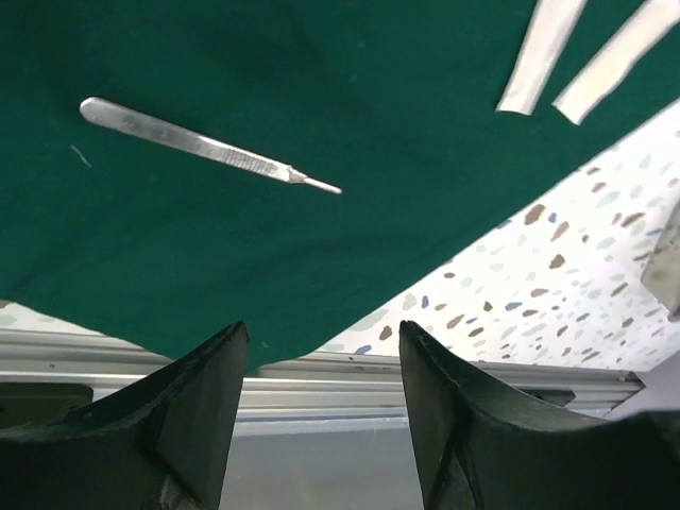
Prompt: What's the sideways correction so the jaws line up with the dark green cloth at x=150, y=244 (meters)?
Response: It's 0.094 meters to the left.

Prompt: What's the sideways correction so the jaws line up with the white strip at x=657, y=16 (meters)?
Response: It's 0.169 meters to the right.

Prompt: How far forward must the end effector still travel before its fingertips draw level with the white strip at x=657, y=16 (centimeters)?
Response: 15.2 centimeters in the pointing direction.

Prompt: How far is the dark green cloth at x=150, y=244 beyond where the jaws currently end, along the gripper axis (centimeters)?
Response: Roughly 6.9 centimeters.

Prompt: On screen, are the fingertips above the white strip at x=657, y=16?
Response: No.

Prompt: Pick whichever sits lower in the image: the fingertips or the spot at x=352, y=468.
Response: In the image, the spot at x=352, y=468 appears lower than the fingertips.

